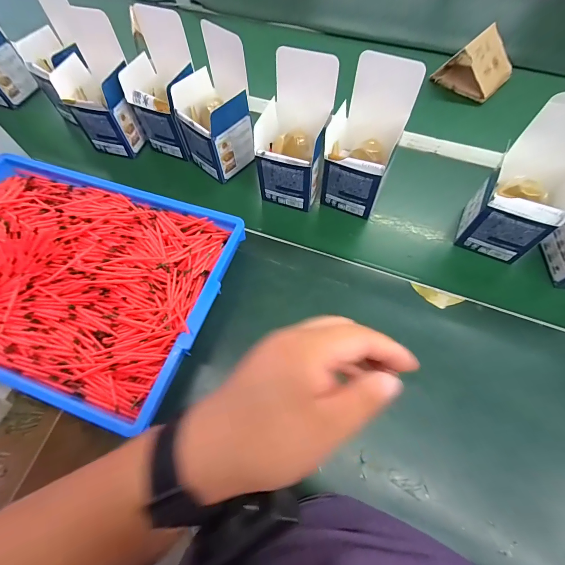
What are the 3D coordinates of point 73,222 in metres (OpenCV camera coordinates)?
(-0.296, -0.085, 0.441)

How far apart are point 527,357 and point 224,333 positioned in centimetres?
38.2

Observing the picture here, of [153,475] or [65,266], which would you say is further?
[65,266]

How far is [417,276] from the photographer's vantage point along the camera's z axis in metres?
0.45

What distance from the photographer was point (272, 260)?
0.45 m

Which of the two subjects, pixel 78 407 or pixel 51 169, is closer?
pixel 78 407

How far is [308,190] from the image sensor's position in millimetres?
449

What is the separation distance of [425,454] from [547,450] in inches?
5.60

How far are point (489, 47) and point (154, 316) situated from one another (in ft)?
2.33

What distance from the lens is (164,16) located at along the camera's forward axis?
0.43m

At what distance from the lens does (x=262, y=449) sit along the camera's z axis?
0.554ft

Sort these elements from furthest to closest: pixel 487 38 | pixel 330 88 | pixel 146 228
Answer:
pixel 487 38 → pixel 146 228 → pixel 330 88

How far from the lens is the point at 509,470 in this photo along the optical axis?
0.34 m

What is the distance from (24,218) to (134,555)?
45.7 cm

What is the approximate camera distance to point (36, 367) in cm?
35.8

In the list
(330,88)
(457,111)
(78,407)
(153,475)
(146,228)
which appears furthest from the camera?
(457,111)

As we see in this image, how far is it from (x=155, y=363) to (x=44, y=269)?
21.2 centimetres

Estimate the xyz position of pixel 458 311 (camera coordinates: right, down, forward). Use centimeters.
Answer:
(23.1, 3.8, 40.8)

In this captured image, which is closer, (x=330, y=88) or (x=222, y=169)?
(x=330, y=88)

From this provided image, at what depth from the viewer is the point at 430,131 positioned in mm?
862

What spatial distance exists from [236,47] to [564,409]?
0.59m

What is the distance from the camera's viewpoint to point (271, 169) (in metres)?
0.44

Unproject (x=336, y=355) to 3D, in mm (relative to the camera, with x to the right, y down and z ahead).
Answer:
(33, 44, 188)
